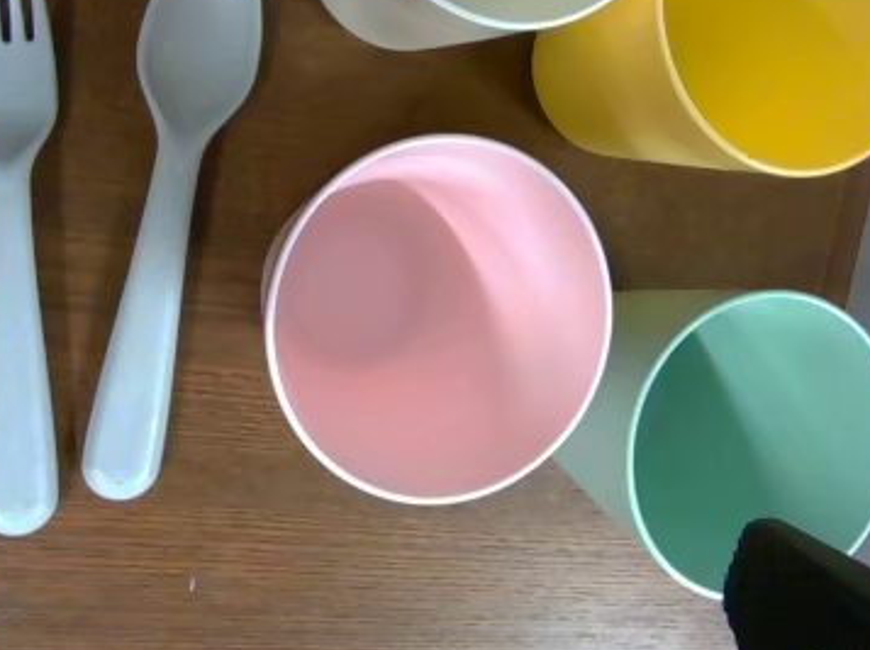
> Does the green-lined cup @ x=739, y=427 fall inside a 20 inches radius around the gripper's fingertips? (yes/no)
Yes.
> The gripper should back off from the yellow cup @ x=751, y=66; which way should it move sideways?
Left.
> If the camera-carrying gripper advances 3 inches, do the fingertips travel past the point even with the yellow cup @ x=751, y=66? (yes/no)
No.
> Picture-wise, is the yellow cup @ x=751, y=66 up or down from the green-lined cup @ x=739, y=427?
Up.
